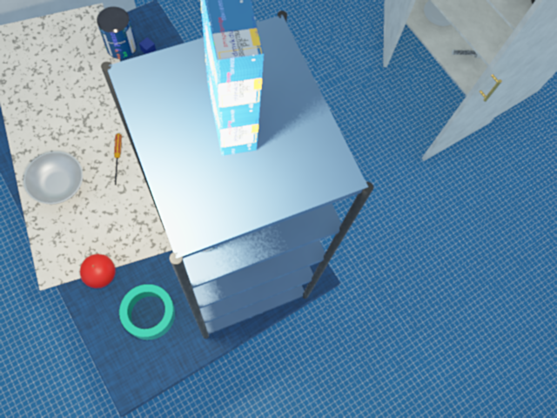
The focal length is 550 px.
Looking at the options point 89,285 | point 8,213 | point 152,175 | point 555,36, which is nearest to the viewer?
point 152,175

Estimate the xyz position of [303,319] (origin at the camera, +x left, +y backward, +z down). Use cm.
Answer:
(-8.3, -184.4, 36.7)

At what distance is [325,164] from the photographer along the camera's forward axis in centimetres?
62.9

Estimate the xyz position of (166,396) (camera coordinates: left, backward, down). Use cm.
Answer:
(34.9, -172.9, 58.6)

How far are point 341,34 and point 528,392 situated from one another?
4.908ft

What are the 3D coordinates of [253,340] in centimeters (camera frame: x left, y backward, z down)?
(8.1, -180.9, 42.8)

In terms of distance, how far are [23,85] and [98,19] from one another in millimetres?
247

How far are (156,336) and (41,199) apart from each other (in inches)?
15.57

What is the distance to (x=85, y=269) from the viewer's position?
1115mm

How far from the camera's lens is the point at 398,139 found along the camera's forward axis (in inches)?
82.95

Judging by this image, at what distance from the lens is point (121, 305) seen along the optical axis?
1.11 metres

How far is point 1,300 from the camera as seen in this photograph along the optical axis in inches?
70.65

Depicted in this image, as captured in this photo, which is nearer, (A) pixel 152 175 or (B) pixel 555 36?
(A) pixel 152 175

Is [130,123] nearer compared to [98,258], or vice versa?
[130,123]

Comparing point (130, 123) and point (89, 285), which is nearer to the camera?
point (130, 123)

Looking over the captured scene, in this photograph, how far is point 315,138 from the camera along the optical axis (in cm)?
63.9

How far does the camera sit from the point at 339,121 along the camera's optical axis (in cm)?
211.7

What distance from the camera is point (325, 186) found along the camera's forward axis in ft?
2.03

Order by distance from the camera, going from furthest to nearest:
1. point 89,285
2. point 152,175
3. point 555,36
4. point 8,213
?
point 8,213 > point 555,36 > point 89,285 > point 152,175

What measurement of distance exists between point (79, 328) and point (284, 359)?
822 millimetres

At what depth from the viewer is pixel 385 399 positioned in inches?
69.84

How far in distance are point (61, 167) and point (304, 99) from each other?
0.79 metres

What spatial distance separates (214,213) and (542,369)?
65.04 inches
